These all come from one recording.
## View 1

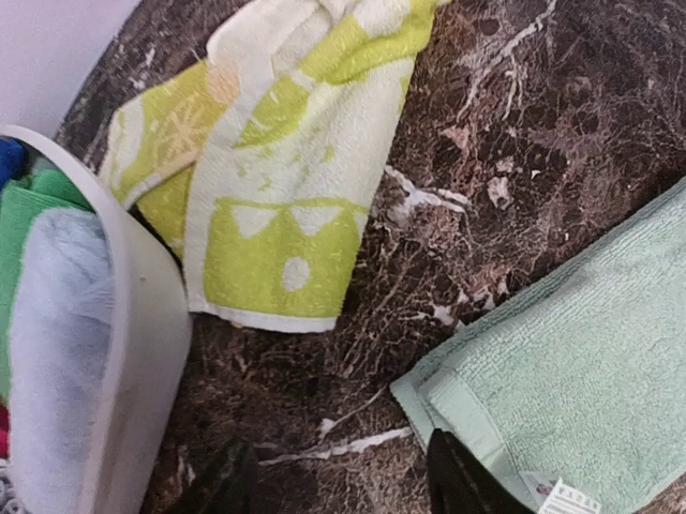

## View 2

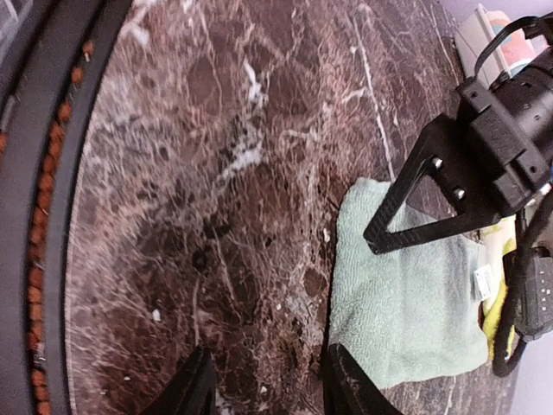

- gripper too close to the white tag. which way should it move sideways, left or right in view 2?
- Left.
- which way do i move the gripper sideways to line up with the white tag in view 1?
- Right.
